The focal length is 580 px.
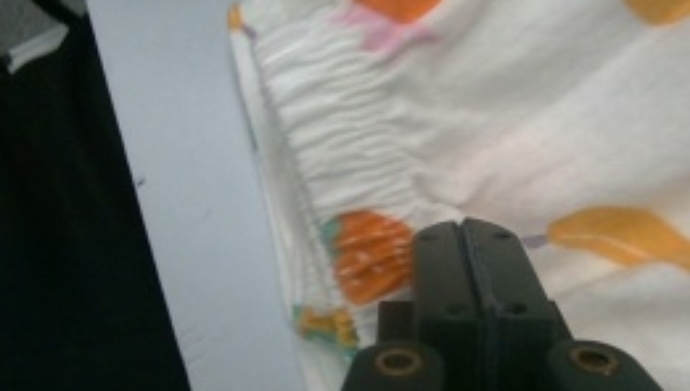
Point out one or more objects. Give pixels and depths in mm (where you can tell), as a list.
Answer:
- gathered hem (323,128)
- flat cloth (664,117): 97 mm

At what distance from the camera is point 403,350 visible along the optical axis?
7.1 centimetres

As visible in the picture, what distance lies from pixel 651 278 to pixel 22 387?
21.3 cm

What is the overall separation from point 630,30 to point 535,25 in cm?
1.9

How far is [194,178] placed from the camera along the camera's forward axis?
16.3 centimetres

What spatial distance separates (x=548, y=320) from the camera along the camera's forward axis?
0.241 feet

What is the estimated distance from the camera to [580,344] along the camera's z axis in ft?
0.23

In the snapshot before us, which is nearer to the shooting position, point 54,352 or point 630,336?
point 630,336

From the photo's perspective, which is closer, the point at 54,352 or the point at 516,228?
the point at 516,228

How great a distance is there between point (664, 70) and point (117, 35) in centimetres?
16.6

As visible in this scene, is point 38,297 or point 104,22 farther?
point 38,297

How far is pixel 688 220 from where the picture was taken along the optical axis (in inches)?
3.79

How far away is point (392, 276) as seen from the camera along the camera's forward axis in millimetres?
105

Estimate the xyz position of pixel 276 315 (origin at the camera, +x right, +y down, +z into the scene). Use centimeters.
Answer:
(-1.6, 2.9, 13.8)

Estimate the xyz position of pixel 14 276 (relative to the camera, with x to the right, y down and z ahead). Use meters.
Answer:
(-0.127, 0.032, 0.235)

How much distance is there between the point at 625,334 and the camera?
0.311 feet

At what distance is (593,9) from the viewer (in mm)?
117

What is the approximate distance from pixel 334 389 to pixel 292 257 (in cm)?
3.4
